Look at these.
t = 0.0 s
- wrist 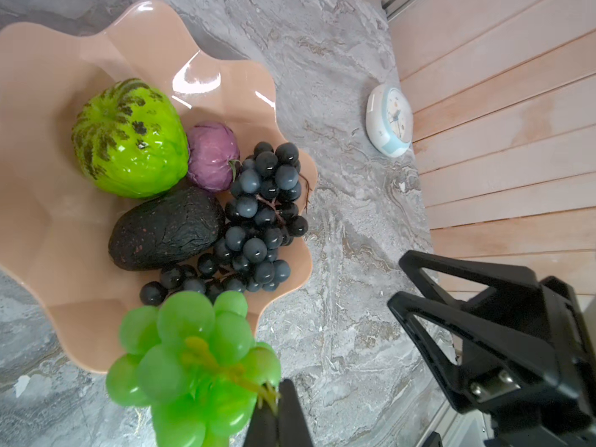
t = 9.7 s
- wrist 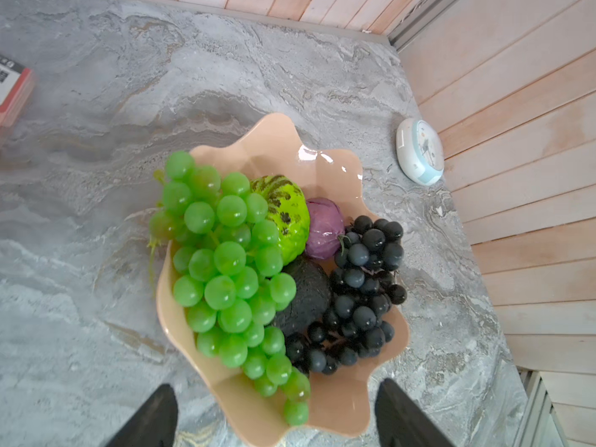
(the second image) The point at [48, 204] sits 189 mm from the camera.
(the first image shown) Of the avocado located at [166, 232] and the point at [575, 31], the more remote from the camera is the point at [575, 31].
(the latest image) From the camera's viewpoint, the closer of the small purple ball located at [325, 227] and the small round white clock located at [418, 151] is the small purple ball.
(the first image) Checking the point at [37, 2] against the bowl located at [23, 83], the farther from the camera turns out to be the point at [37, 2].
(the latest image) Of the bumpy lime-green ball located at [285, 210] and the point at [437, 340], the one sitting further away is the point at [437, 340].
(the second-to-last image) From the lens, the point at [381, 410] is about 427 mm away.
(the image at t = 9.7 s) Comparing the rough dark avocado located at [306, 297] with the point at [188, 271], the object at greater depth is the rough dark avocado located at [306, 297].
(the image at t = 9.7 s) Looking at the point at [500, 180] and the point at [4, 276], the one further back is the point at [500, 180].
